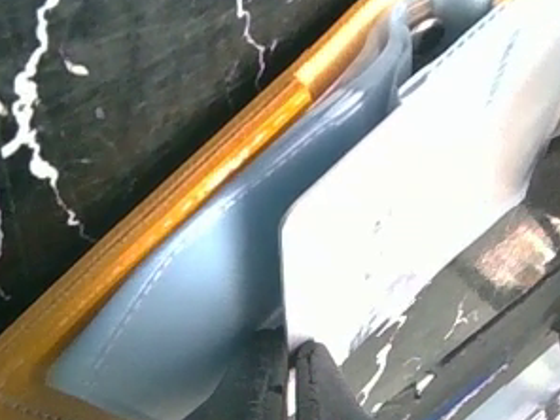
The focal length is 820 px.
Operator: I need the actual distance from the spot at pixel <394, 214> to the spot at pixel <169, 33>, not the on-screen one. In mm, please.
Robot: 70 millimetres.
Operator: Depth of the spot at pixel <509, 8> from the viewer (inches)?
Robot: 4.6 inches.
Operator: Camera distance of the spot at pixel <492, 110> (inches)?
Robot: 5.7 inches.
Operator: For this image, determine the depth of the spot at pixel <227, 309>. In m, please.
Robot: 0.126 metres.
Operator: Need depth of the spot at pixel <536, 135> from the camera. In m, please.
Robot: 0.170 metres.
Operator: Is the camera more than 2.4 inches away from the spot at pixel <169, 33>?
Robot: Yes.
